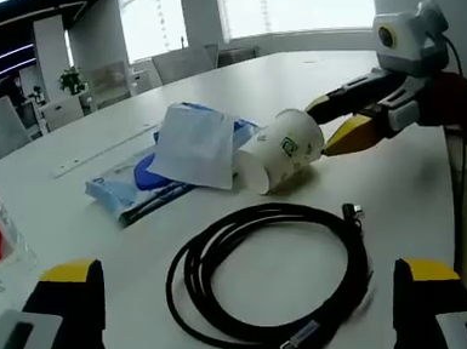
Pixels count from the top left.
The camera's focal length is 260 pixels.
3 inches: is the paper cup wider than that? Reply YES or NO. NO
